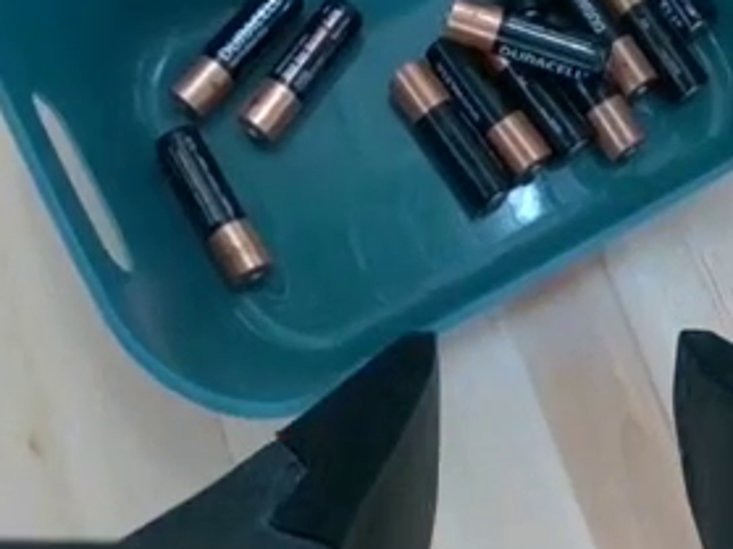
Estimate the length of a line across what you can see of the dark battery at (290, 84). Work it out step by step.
Physical span ≈ 5.0 cm
Endpoints: (252, 137), (349, 5)
Span in the image = sqrt((349 - 252)^2 + (137 - 5)^2) = 164 px
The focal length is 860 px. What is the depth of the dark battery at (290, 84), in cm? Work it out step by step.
Distance from the camera = focal length * physical span / span in the image = 860 * 5.0 / 164 = 26.2 cm
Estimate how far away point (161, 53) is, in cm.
26.0
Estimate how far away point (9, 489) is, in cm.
23.2
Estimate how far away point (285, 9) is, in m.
0.258
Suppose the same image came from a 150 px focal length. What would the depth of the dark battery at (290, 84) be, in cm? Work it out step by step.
Distance from the camera = focal length * physical span / span in the image = 150 * 5.0 / 164 = 4.6 cm
